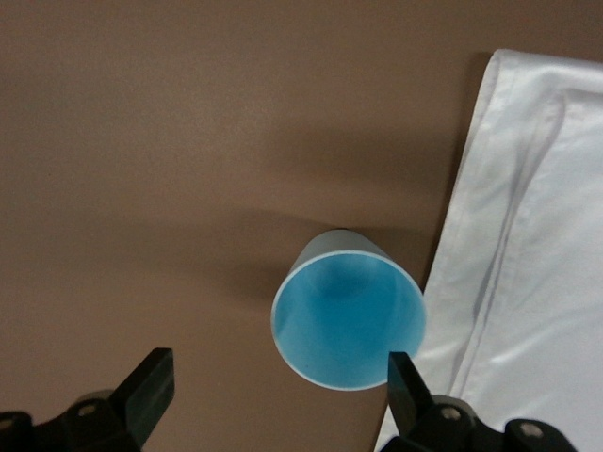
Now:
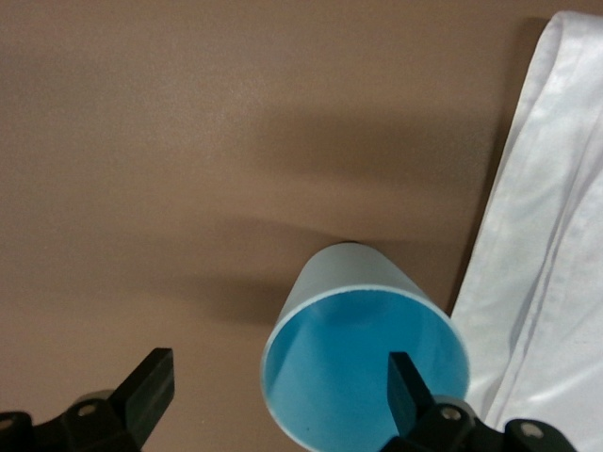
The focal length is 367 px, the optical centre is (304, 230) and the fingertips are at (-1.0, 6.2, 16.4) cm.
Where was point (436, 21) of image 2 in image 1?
[407, 53]
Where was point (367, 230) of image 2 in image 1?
[355, 219]
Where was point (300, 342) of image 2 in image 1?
[300, 307]
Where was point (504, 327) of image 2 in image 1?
[468, 299]
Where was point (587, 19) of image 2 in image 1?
[518, 55]
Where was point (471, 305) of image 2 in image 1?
[441, 281]
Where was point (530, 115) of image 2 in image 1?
[480, 127]
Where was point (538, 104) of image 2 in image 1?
[485, 119]
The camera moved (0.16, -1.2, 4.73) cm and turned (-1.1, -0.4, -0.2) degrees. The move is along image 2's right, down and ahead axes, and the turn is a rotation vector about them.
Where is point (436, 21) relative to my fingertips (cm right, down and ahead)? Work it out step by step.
In image 1: (407, 53)
Lens distortion: small
Corrected for the turn = (407, 53) rotated by (1.1, 0.4, 0.2) degrees = (411, 44)
Disparity in x = 411 - 436 = -25 px
Pixels from centre = 411 - 304 = 107 px
Depth = (focal length × move right - pixels from centre × move ahead) / disparity = (367 × 0.16 - 107 × 4.73) / (-25) = (58.72 - 506.11) / (-25) = -447.39 / (-25) = 17.9 cm
Right of the camera = (x - centre x) × depth / focal length = (436 - 304) × 17.9 / 367 = 6.4 cm
Down from the camera = (y - centre y) × depth / focal length = (21 - 230) × 17.9 / 367 = -10.2 cm
Offset = (right, down, depth) - fingertips = (6.4, -10.2, 17.9) - (-1.0, 6.2, 16.4) = (7.4, -16.4, 1.5) cm
If I closed now, would that point be between the fingertips? no
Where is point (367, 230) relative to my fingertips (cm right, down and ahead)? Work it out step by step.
In image 1: (355, 219)
Lens distortion: small
Corrected for the turn = (355, 219) rotated by (1.1, 0.4, 0.2) degrees = (358, 212)
Disparity in y = 212 - 230 = -18 px
Pixels from centre = 212 - 230 = -18 px
Depth = (focal length × move down - pixels from centre × move ahead) / disparity = (367 × (-1.2) - (-18) × 4.73) / (-18) = (-440.4 - (-85.14)) / (-18) = -355.26 / (-18) = 19.7 cm
Right of the camera = (x - centre x) × depth / focal length = (367 - 304) × 19.7 / 367 = 3.4 cm
Down from the camera = (y - centre y) × depth / focal length = (230 - 230) × 19.7 / 367 = 0.0 cm
Offset = (right, down, depth) - fingertips = (3.4, 0.0, 19.7) - (-1.0, 6.2, 16.4) = (4.4, -6.2, 3.3) cm
If I closed now, would that point be between the fingertips? no
